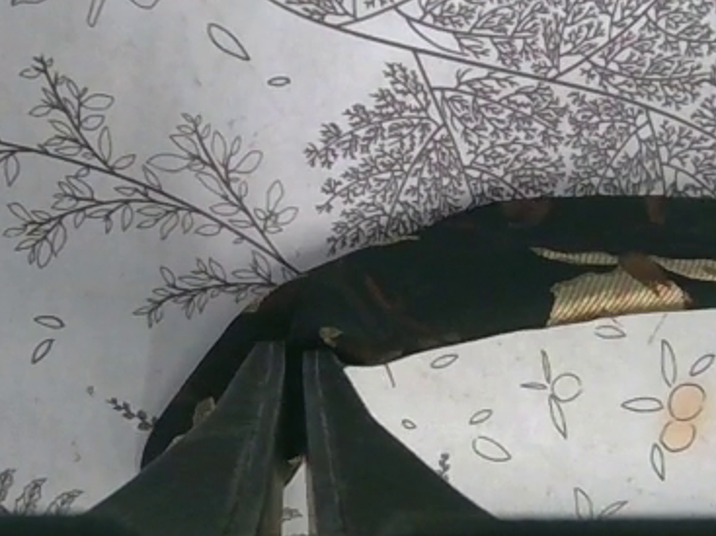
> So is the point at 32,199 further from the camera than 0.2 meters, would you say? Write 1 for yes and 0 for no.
0
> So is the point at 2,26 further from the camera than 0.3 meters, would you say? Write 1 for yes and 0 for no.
0
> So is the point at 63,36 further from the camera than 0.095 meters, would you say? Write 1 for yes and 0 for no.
1
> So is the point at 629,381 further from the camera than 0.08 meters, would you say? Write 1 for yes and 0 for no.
1
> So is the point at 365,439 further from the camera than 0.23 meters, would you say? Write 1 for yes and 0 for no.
0
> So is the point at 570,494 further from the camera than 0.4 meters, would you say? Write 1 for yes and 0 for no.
0
